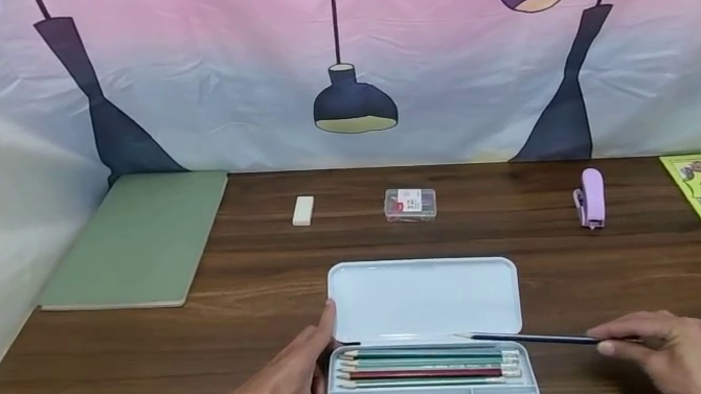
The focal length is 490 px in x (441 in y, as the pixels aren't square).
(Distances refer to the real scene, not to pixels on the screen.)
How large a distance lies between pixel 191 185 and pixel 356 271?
34.9cm

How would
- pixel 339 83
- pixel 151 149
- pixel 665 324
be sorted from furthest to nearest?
pixel 151 149 > pixel 339 83 > pixel 665 324

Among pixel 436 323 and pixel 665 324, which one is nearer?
pixel 665 324

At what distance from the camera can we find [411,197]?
68.5 cm

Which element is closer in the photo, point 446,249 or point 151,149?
point 446,249

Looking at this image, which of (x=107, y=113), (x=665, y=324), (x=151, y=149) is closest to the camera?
(x=665, y=324)

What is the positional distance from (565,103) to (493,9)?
226mm

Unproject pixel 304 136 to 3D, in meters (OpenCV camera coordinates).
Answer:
(-0.065, -0.096, 0.691)

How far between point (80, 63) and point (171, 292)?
0.320 m

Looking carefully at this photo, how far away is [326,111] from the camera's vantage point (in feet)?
2.079

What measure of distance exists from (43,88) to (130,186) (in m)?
0.233

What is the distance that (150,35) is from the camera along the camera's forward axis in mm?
562

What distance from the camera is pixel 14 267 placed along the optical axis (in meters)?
0.578

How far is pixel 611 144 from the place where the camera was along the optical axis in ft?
2.327

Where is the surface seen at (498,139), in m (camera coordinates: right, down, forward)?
(0.218, -0.093, 0.711)

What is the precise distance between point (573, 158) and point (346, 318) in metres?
0.465

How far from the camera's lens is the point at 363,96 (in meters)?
0.610

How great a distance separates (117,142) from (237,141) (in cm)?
16.6

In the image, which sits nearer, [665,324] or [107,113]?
[665,324]

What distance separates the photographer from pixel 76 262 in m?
0.659

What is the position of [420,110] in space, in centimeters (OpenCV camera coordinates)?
(9.3, -12.7, 64.1)

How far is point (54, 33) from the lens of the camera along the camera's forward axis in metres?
0.535

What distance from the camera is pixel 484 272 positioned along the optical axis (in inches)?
21.22
